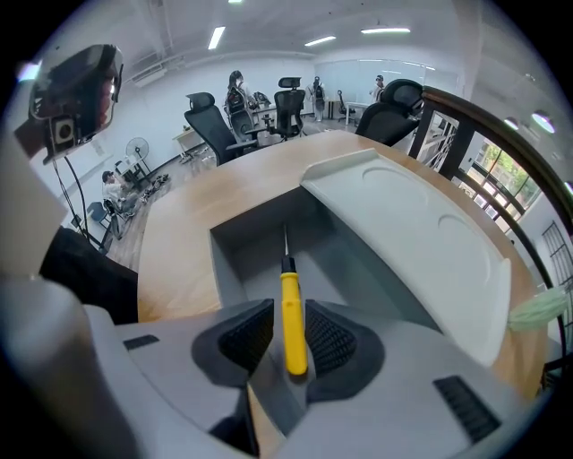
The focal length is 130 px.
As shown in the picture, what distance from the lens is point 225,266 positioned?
13.2cm

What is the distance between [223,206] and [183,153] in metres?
4.690

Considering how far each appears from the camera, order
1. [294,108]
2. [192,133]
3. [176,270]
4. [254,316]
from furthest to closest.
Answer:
[192,133] → [294,108] → [176,270] → [254,316]

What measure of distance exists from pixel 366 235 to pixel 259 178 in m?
0.274

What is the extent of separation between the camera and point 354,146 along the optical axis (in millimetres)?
387

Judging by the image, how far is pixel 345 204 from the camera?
4.81 inches

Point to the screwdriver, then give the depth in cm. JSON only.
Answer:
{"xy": [292, 328], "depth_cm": 9.9}

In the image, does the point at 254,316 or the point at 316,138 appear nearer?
the point at 254,316

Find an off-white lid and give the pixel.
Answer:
[421, 241]

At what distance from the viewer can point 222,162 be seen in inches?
40.50

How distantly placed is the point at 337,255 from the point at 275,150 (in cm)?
40.5

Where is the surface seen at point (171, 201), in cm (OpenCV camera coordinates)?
(-33.1, -8.9, 30.9)

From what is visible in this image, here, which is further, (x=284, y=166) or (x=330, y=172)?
(x=284, y=166)

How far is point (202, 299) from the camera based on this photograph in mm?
149

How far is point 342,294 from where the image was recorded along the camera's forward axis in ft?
0.439

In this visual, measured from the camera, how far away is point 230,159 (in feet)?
3.619

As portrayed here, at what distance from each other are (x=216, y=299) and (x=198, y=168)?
3274mm

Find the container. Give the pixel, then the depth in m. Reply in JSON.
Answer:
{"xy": [241, 247], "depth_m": 0.183}

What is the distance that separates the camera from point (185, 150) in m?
3.133

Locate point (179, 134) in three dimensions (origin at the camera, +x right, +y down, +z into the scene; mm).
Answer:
(-3159, -2868, 2771)
